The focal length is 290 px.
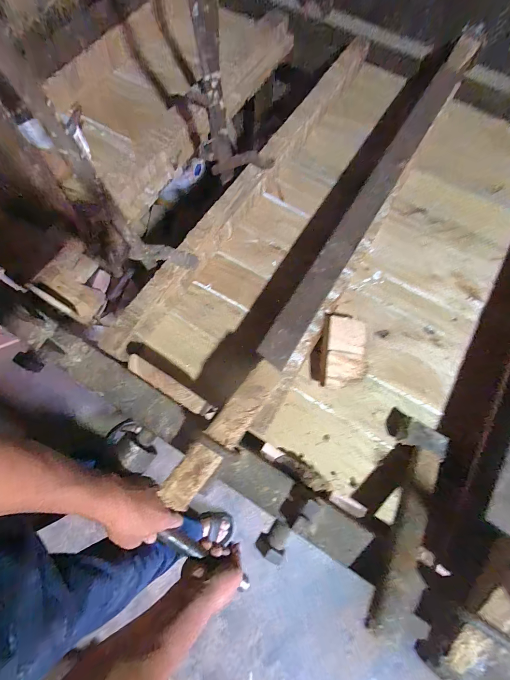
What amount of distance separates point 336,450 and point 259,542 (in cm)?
18.1

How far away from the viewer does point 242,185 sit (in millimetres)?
573

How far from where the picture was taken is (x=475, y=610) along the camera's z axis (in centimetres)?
31.8

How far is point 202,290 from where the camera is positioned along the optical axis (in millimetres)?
552

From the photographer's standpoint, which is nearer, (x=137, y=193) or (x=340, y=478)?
(x=340, y=478)

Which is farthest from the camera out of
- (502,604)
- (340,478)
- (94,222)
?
(94,222)

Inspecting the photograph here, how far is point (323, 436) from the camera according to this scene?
0.48 metres

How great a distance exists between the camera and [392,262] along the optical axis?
58.1 centimetres

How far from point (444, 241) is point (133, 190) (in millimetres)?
655

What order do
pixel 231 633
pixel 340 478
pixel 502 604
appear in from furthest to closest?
pixel 231 633 → pixel 340 478 → pixel 502 604

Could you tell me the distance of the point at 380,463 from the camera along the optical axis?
47.1 cm

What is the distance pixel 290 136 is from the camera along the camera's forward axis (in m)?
0.61

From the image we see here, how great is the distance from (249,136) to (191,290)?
91.0 cm

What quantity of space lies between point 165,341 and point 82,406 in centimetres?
95.3

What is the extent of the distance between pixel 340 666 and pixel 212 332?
4.011 ft

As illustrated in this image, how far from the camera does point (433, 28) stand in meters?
0.69

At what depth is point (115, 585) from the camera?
57.9 cm

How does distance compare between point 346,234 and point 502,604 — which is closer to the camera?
point 502,604

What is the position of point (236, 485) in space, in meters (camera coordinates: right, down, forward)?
(-0.026, 0.204, 0.413)

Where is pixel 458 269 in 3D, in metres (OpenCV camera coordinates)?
(0.404, -0.140, 0.582)

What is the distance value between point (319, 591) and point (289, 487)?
939mm

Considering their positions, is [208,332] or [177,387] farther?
[208,332]

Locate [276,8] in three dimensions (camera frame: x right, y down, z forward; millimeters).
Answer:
(59, -902, 799)
